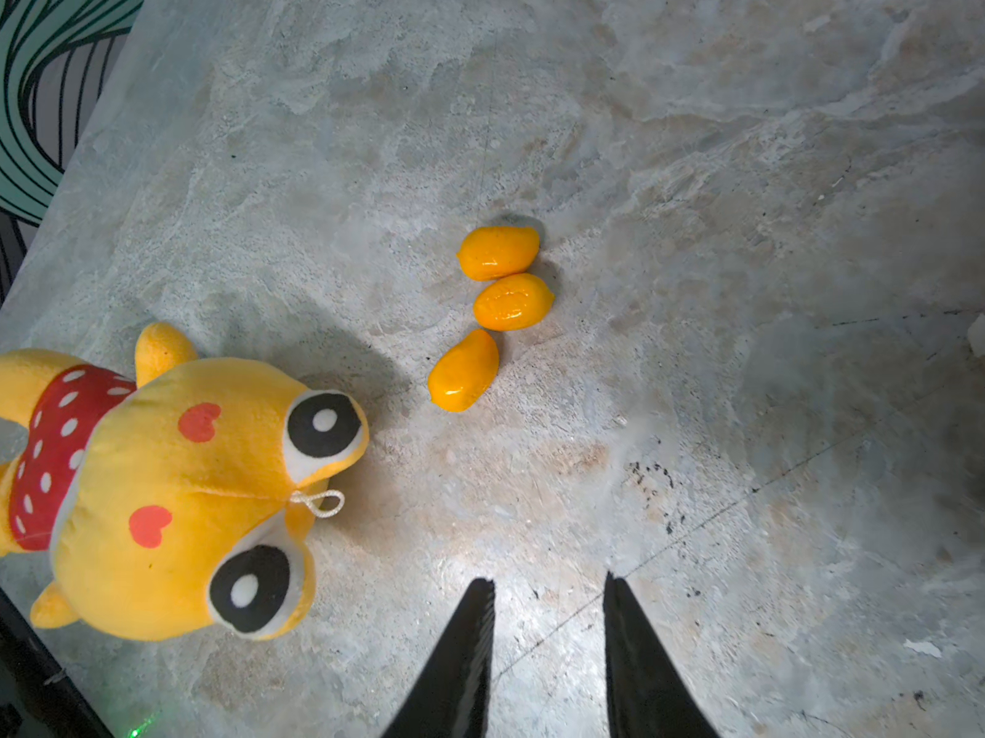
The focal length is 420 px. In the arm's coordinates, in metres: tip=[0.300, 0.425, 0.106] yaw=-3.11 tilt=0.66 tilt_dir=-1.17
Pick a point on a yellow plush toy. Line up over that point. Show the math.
Yellow plush toy: at (164, 483)
Going straight down, the gripper lands at: (597, 515)
Error right in the picture ~ -0.150 m
Error up in the picture ~ 0.018 m
Picture right, in the arm's axes = (cos(yaw), sin(yaw)) = (cos(-3.11), sin(-3.11)) = (-1.000, -0.032)
Picture up, in the arm's axes = (-sin(yaw), cos(yaw)) = (0.032, -1.000)
Move = error right * picture right + error up * picture up = -0.150 * (-1.000, -0.032) + 0.018 * (0.032, -1.000) = (0.151, -0.013) m
Goal = tip + move = (0.300, 0.425) + (0.151, -0.013) = (0.451, 0.412) m
Length of the move = sqrt(0.151**2 + (-0.013)**2) = 0.152 m
Lined up already (within 0.02 m)? 0.152 >= 0.02, so no
